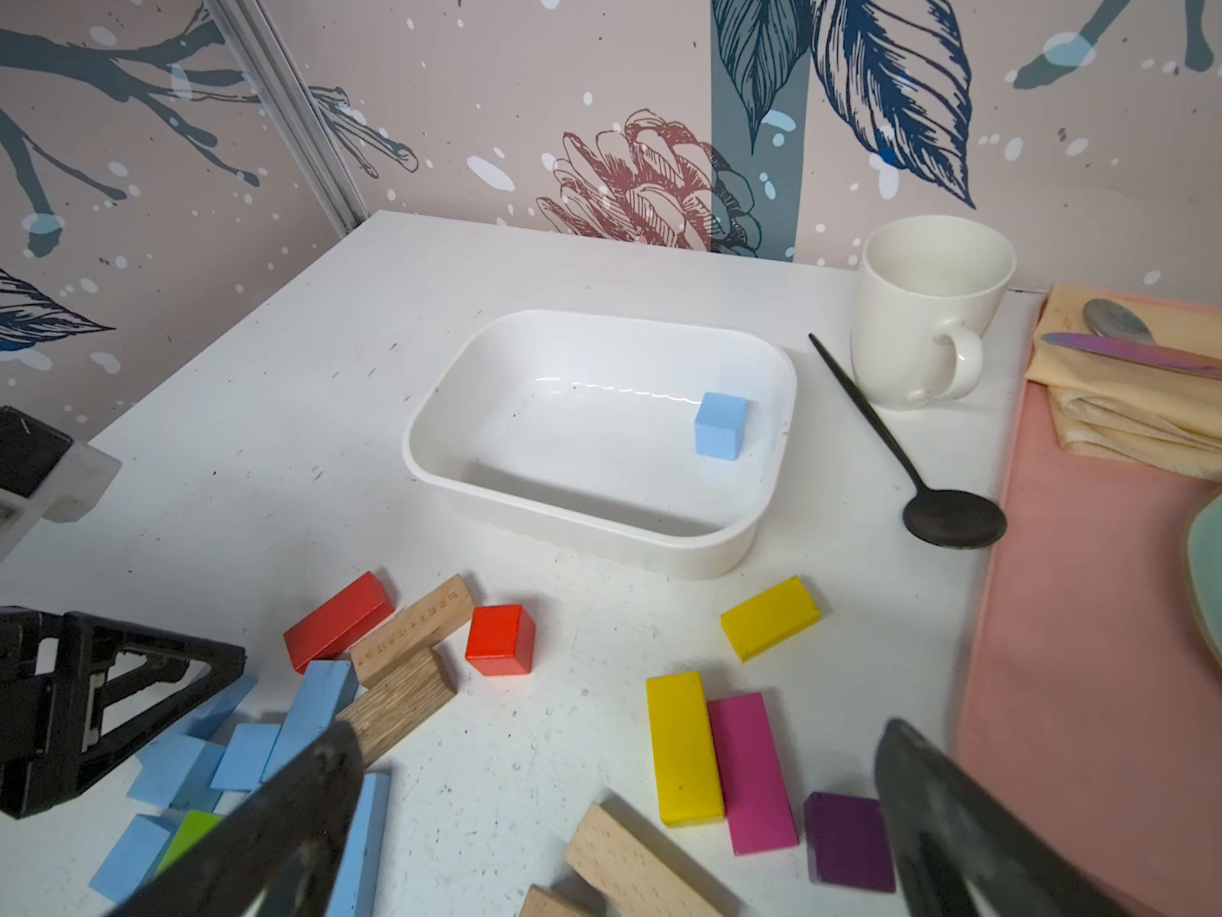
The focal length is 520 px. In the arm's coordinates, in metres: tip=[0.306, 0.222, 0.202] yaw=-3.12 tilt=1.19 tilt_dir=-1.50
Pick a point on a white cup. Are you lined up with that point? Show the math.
White cup: at (936, 269)
Where the gripper would land if lowered vertically: (677, 863)
Error right in the image ≈ 0.197 m
Error up in the image ≈ 0.288 m
Image right, in the arm's axes = (cos(yaw), sin(yaw)) = (cos(-3.12), sin(-3.12)) = (-1.000, -0.022)
Image up, in the arm's axes = (-sin(yaw), cos(yaw)) = (0.022, -1.000)
Move = error right × image right + error up × image up = 0.197 × (-1.000, -0.022) + 0.288 × (0.022, -1.000) = (-0.191, -0.292) m
Goal = tip + move = (0.306, 0.222) + (-0.191, -0.292) = (0.115, -0.070) m
Length of the move = √((-0.191)² + (-0.292)²) = 0.349 m
Lined up (within 0.02 m)? 0.349 ≥ 0.02, so no
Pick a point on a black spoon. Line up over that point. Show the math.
Black spoon: at (946, 517)
Where the gripper would land if lowered vertically: (677, 863)
Error right in the image ≈ 0.167 m
Error up in the image ≈ 0.146 m
Image right, in the arm's axes = (cos(yaw), sin(yaw)) = (cos(-3.12), sin(-3.12)) = (-1.000, -0.022)
Image up, in the arm's axes = (-sin(yaw), cos(yaw)) = (0.022, -1.000)
Move = error right × image right + error up × image up = 0.167 × (-1.000, -0.022) + 0.146 × (0.022, -1.000) = (-0.164, -0.150) m
Goal = tip + move = (0.306, 0.222) + (-0.164, -0.150) = (0.142, 0.072) m
Length of the move = √((-0.164)² + (-0.150)²) = 0.222 m
Lined up already (within 0.02 m)? 0.222 ≥ 0.02, so no
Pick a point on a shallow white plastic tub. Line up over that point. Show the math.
Shallow white plastic tub: at (549, 431)
Where the gripper would land if lowered vertically: (677, 863)
Error right in the image ≈ -0.083 m
Error up in the image ≈ 0.261 m
Image right, in the arm's axes = (cos(yaw), sin(yaw)) = (cos(-3.12), sin(-3.12)) = (-1.000, -0.022)
Image up, in the arm's axes = (-sin(yaw), cos(yaw)) = (0.022, -1.000)
Move = error right × image right + error up × image up = -0.083 × (-1.000, -0.022) + 0.261 × (0.022, -1.000) = (0.089, -0.259) m
Goal = tip + move = (0.306, 0.222) + (0.089, -0.259) = (0.395, -0.037) m
Length of the move = √(0.089² + (-0.259)²) = 0.274 m
Lined up already (within 0.02 m)? 0.274 ≥ 0.02, so no
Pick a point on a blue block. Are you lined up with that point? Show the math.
Blue block: at (722, 409)
Where the gripper would land if lowered vertically: (677, 863)
Error right in the image ≈ 0.050 m
Error up in the image ≈ 0.234 m
Image right, in the arm's axes = (cos(yaw), sin(yaw)) = (cos(-3.12), sin(-3.12)) = (-1.000, -0.022)
Image up, in the arm's axes = (-sin(yaw), cos(yaw)) = (0.022, -1.000)
Move = error right × image right + error up × image up = 0.050 × (-1.000, -0.022) + 0.234 × (0.022, -1.000) = (-0.045, -0.235) m
Goal = tip + move = (0.306, 0.222) + (-0.045, -0.235) = (0.261, -0.013) m
Length of the move = √((-0.045)² + (-0.235)²) = 0.239 m
Lined up (within 0.02 m)? 0.239 ≥ 0.02, so no
